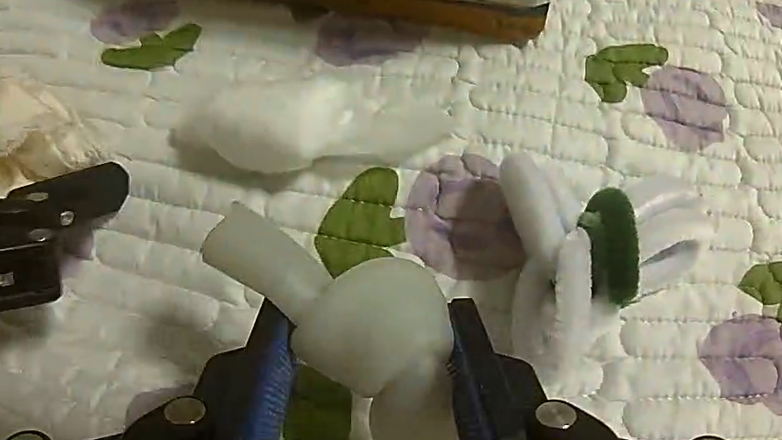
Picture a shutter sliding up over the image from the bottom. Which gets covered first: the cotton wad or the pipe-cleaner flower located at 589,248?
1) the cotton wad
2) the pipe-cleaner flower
2)

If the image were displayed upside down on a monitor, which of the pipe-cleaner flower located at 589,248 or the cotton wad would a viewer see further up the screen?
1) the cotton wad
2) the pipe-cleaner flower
2)

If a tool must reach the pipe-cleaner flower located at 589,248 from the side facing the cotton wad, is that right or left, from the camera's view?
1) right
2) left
2)

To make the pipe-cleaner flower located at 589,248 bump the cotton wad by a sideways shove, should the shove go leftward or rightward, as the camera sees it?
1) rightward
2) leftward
2)

